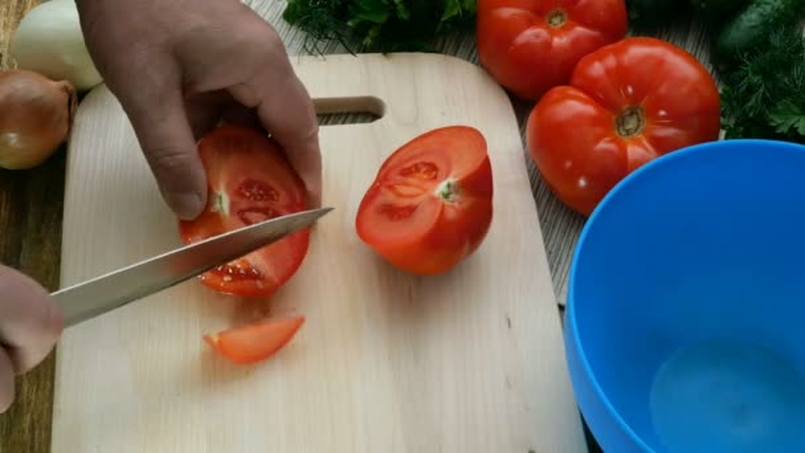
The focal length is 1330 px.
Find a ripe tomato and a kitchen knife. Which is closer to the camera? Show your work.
Ripe tomato: pixel (620, 117), depth ≈ 67.2 cm
Kitchen knife: pixel (174, 266), depth ≈ 58.7 cm
Comparison: 58.7 < 67.2
Answer: kitchen knife
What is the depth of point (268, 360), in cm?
62.4
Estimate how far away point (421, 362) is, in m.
0.62
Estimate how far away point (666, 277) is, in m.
0.64
